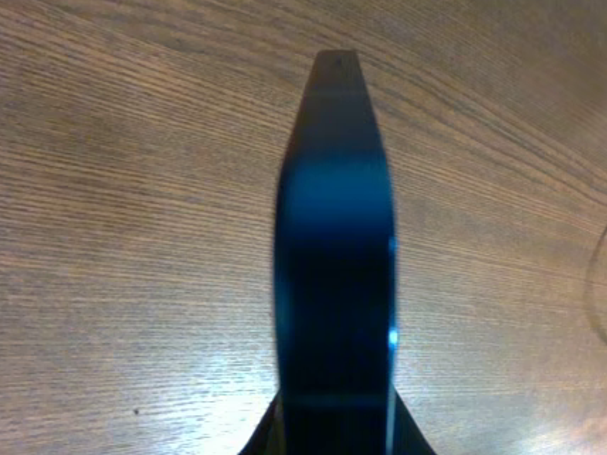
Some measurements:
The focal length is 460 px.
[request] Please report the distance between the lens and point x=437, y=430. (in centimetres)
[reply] 33.9 cm.
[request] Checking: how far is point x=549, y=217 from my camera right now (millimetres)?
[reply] 358 mm.
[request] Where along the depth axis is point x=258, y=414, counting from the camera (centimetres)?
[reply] 25.5 cm.
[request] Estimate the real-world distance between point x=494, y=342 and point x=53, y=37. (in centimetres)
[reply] 34.1 cm.
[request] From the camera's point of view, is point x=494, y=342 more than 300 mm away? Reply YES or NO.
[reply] YES.
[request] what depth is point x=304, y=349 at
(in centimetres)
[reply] 5.6 cm.
